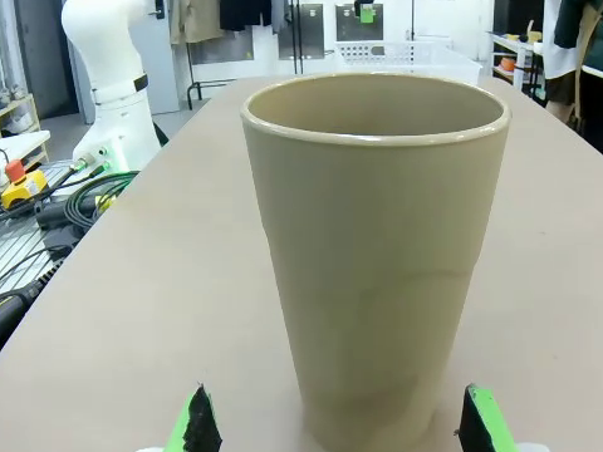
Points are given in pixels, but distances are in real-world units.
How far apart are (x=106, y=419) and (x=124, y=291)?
119 millimetres

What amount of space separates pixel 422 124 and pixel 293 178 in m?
0.078

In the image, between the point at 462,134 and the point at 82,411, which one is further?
the point at 82,411

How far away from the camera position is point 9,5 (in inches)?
130.79

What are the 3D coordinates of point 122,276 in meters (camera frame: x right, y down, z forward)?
(-0.143, 0.038, 0.342)

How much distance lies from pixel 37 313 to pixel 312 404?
9.52 inches

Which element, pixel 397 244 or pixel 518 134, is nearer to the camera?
pixel 397 244

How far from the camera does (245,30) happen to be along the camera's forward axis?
3.710m

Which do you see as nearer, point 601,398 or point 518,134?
point 601,398

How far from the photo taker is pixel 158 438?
213 millimetres

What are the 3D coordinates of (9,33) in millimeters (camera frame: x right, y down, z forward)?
(-2703, -1821, 3336)

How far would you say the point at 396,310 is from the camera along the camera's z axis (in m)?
0.138

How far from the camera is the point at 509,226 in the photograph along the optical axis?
1.211 ft

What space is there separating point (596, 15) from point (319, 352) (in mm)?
1871

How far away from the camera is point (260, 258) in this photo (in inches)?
13.83

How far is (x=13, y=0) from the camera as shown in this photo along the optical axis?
11.820ft

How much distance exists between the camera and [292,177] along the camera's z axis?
0.123 m

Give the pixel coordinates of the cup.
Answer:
[374,261]
